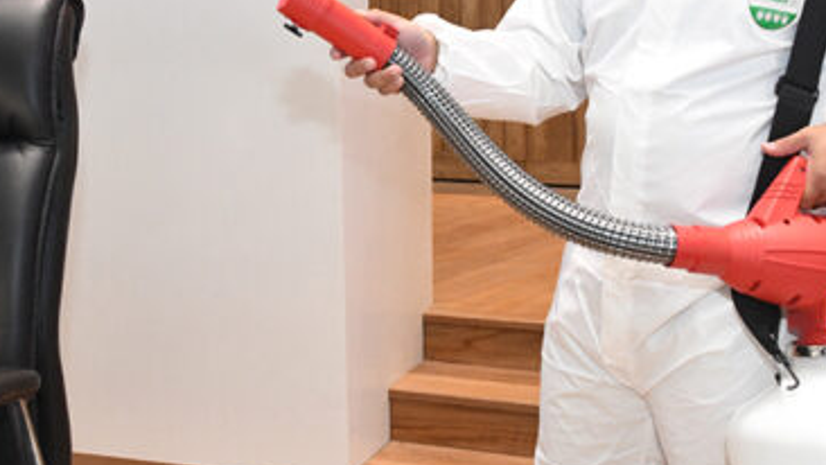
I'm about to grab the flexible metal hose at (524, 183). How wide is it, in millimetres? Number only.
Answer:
44
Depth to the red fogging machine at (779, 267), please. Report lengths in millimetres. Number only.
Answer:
1789
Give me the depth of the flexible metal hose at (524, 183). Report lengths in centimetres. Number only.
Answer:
185.3
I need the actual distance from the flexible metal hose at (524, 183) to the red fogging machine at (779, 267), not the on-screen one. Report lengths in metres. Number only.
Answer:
0.315
